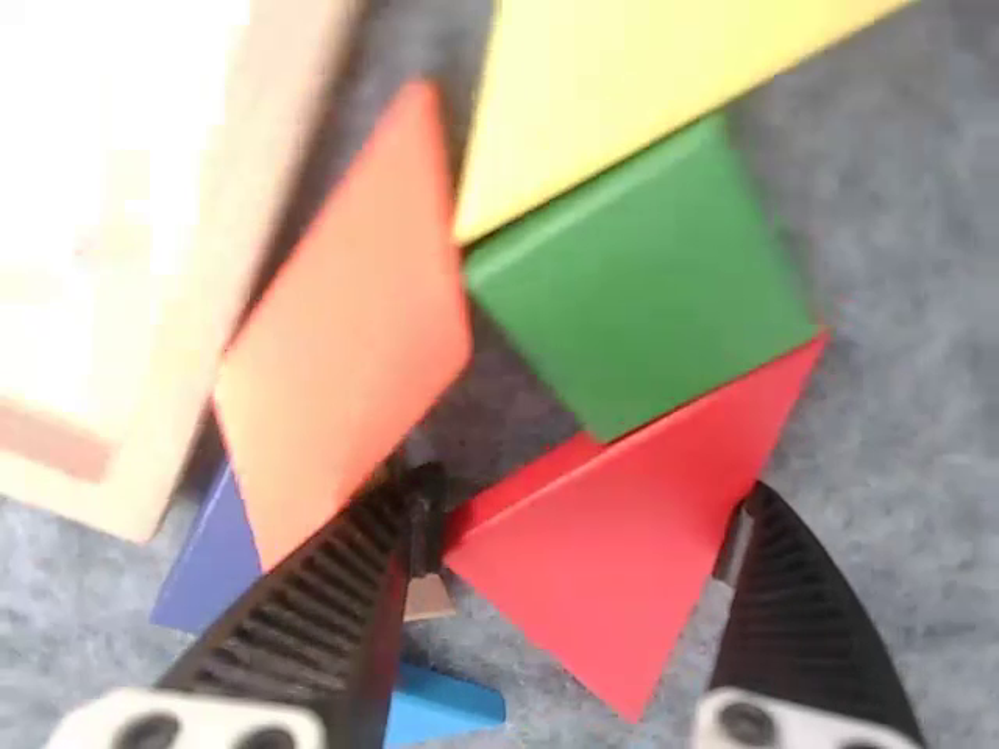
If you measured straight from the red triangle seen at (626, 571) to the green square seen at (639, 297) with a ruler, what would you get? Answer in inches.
I get 2.0 in.
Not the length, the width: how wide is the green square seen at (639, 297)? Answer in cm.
About 3.3 cm across.
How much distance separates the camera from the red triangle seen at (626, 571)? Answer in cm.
Close to 11.7 cm.
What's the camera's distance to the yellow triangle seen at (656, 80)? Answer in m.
Estimated at 0.074 m.
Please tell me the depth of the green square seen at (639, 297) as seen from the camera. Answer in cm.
Maybe 8.8 cm.
